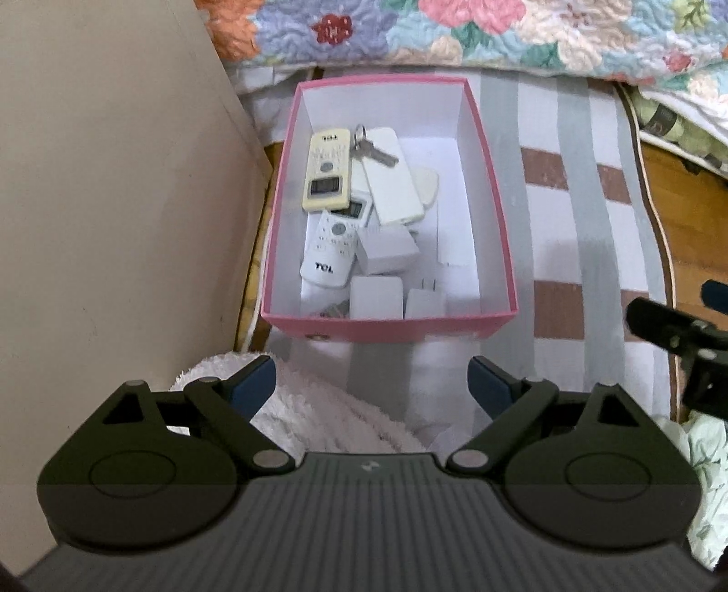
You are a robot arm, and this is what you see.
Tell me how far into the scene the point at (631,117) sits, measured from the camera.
around 38.6 cm

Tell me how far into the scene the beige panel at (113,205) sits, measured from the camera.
around 17.1 cm

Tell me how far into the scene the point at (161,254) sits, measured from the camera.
around 22.9 cm

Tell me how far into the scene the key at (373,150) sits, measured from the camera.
around 38.5 cm

